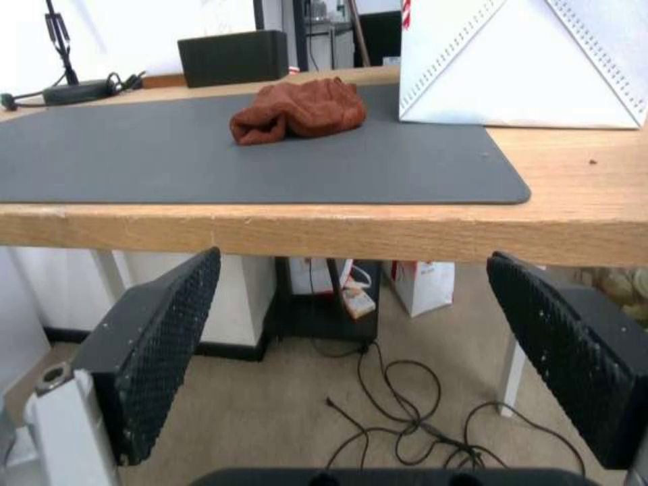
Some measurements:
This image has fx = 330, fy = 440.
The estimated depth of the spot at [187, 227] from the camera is nine inches.
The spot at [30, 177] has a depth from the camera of twelve inches.
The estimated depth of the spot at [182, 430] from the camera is forty-two inches.
